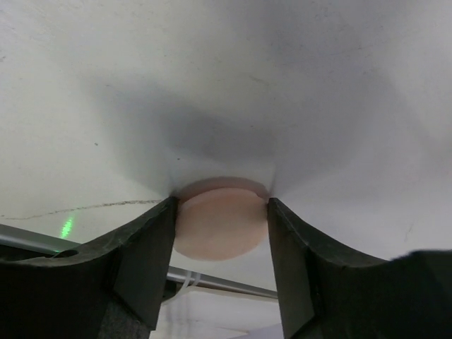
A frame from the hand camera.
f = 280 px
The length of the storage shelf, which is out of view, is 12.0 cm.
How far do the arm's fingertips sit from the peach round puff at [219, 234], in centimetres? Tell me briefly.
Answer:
From the end effector fingertips to the peach round puff at [219, 234] it is 1.7 cm.
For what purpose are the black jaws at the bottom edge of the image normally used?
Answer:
They are normally used to grip and hold objects.
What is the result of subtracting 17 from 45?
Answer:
It is 28.
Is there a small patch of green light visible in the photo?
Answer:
Yes, on the left side.
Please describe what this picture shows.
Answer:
The picture shows two black gripper jaws on either side of a smooth, rounded, peach-coloured object against a pale surface, with a thin grey rod and a small patch of green light nearby.
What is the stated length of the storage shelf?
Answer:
The stated length of the storage shelf is 12.0 cm.
